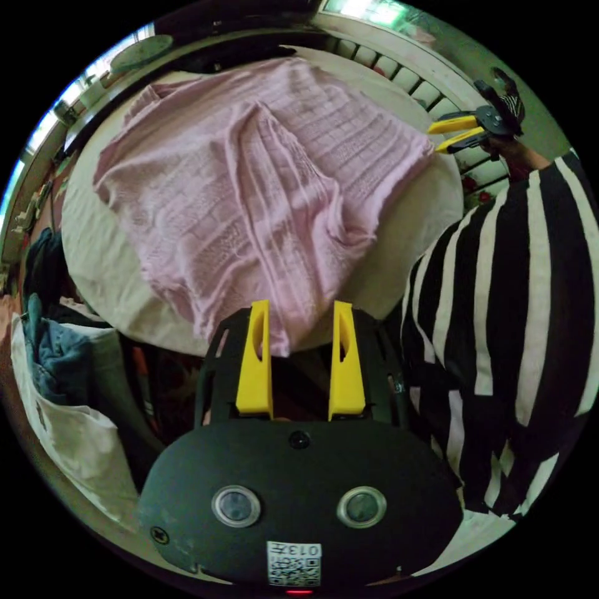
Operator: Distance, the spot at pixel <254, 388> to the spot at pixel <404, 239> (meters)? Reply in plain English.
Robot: Straight-line distance, the spot at pixel <254, 388> to the spot at pixel <404, 239>: 0.289 meters.
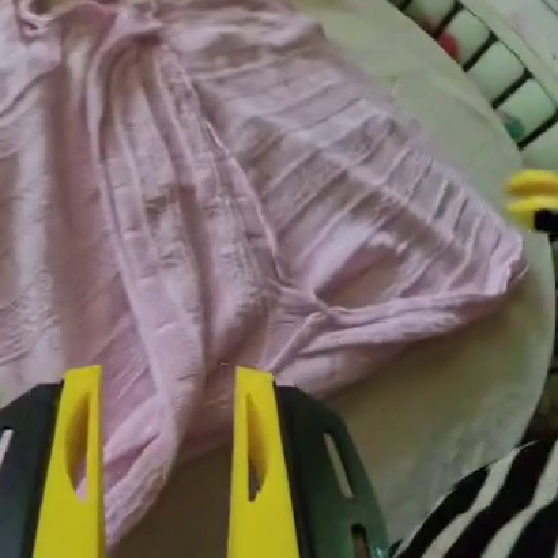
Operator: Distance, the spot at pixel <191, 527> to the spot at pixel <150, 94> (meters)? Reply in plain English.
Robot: Straight-line distance, the spot at pixel <191, 527> to the spot at pixel <150, 94>: 0.357 meters.
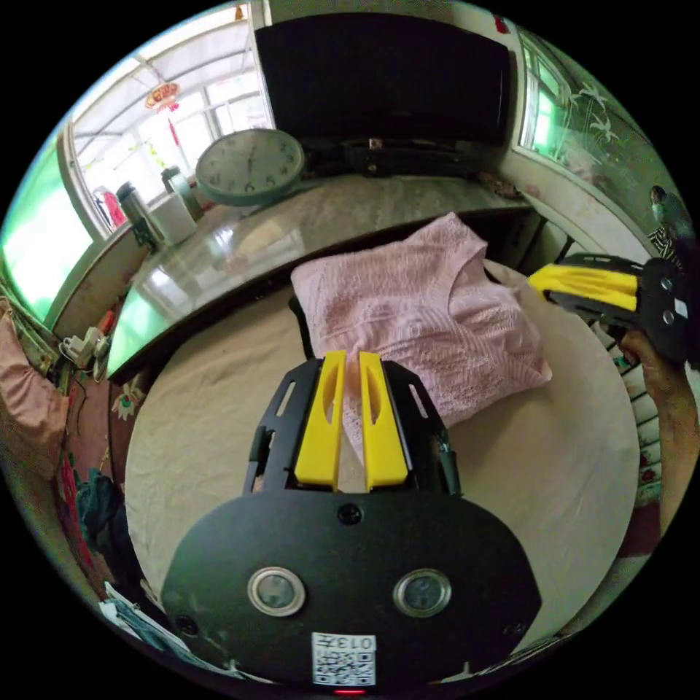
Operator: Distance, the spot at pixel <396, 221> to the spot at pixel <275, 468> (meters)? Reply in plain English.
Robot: Straight-line distance, the spot at pixel <396, 221> to the spot at pixel <275, 468>: 0.490 meters.
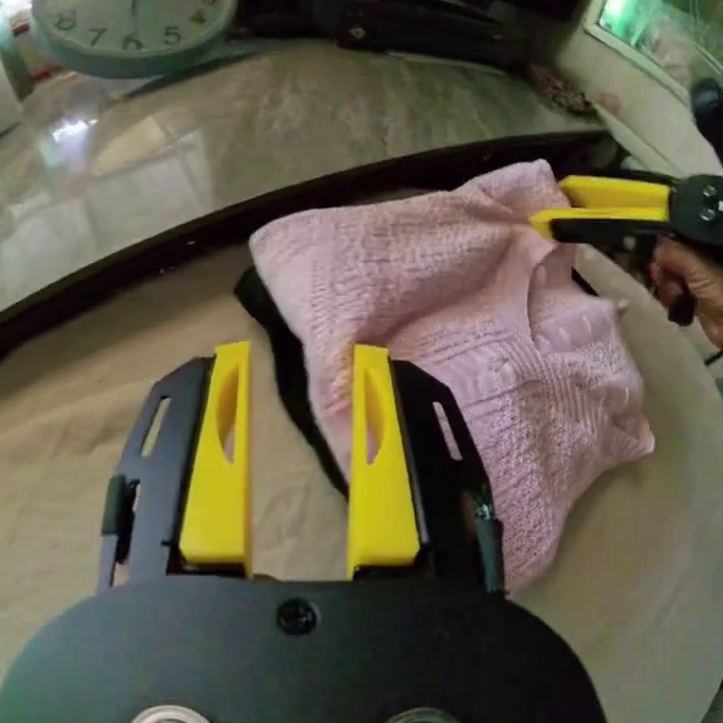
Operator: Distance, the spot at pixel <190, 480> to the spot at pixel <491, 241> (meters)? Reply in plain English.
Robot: Straight-line distance, the spot at pixel <190, 480> to the spot at pixel <491, 241>: 0.246 meters.
